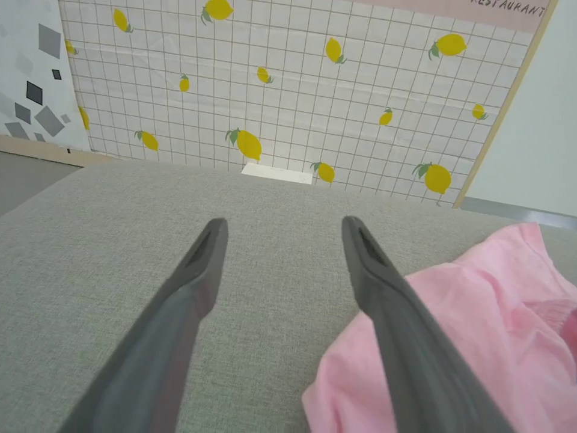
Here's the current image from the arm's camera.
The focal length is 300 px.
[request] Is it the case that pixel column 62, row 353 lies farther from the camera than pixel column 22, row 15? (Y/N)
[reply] N
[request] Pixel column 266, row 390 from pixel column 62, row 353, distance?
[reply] about 0.137 meters
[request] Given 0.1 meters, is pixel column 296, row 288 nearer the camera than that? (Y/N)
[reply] N
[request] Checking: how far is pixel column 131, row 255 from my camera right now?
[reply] about 0.261 meters
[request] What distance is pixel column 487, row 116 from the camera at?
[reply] about 0.780 meters
